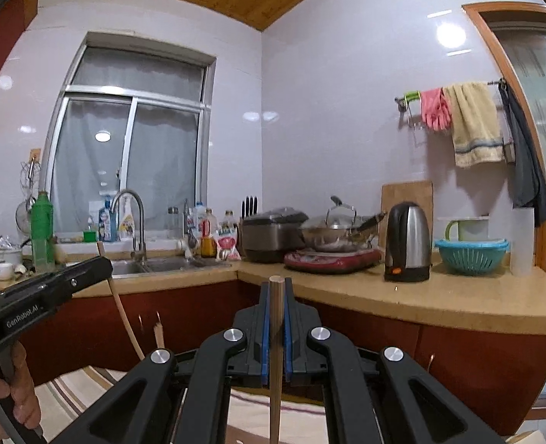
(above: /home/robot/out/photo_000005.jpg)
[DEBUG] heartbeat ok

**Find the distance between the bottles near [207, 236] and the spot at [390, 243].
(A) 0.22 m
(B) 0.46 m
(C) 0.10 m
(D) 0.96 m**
(D)

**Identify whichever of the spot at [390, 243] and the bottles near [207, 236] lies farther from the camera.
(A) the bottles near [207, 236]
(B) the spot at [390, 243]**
(A)

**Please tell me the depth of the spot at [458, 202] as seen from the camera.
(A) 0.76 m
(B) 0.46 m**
(A)

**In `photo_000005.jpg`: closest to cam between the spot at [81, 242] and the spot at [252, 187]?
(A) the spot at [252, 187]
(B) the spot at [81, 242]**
(B)

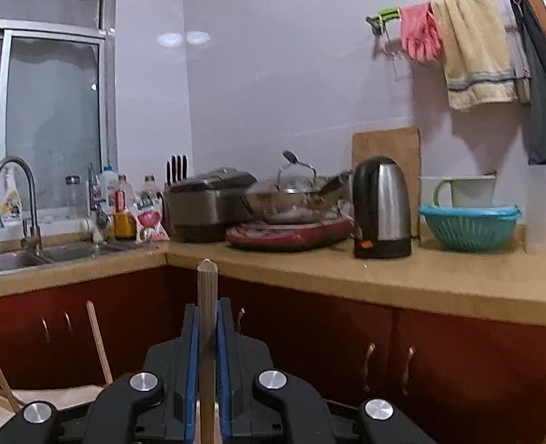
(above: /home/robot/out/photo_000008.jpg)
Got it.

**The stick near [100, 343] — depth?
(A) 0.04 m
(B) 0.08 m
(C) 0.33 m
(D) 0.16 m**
(C)

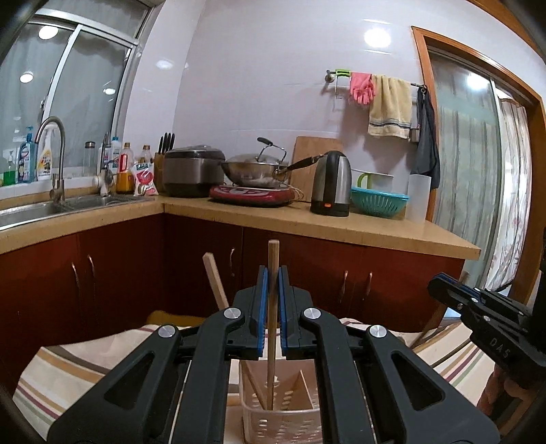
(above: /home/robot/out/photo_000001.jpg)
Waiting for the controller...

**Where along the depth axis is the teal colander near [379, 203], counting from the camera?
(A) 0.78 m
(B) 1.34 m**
(A)

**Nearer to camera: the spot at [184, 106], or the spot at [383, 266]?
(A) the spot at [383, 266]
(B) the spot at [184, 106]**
(A)

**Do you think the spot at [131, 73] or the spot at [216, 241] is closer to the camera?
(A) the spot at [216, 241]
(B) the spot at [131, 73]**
(A)

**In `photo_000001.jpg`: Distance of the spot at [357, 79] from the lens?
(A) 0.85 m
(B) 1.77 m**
(A)

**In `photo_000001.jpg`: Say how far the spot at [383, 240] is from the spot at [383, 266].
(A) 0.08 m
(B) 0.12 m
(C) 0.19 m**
(A)

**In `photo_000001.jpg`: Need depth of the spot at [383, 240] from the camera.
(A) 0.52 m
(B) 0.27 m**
(A)

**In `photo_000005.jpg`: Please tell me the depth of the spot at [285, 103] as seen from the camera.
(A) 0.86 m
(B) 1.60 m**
(B)

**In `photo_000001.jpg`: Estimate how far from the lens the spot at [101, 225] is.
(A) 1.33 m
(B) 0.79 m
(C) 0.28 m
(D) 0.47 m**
(D)

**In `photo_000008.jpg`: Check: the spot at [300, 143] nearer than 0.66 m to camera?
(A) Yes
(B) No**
(B)

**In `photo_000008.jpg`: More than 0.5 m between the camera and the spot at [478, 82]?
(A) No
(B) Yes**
(B)

